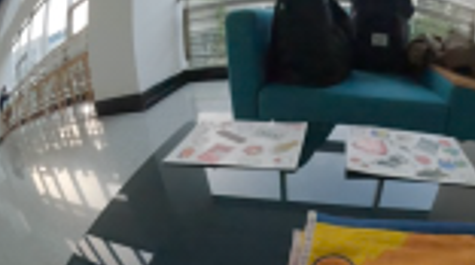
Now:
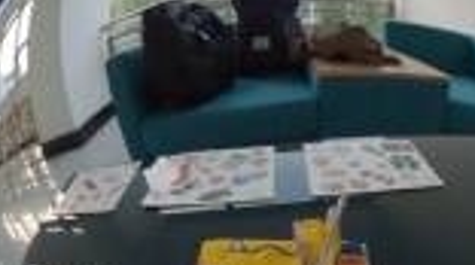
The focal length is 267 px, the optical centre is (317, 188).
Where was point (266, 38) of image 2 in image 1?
[385, 35]
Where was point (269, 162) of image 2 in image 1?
[460, 154]
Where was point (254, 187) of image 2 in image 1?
[464, 173]
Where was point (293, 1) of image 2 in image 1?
[408, 6]
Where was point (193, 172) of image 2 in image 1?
[389, 147]
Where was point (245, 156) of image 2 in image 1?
[434, 143]
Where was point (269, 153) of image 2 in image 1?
[455, 145]
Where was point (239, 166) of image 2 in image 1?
[435, 150]
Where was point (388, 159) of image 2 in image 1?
out of view
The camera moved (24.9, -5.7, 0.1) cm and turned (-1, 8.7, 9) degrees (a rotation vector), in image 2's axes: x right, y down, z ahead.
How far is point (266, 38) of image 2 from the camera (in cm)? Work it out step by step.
In image 1: (385, 35)
Lens distortion: too large to triangulate
Depth: about 98.6 cm
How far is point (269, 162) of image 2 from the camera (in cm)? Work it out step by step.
In image 1: (460, 154)
Lens distortion: too large to triangulate
Depth: about 43.6 cm
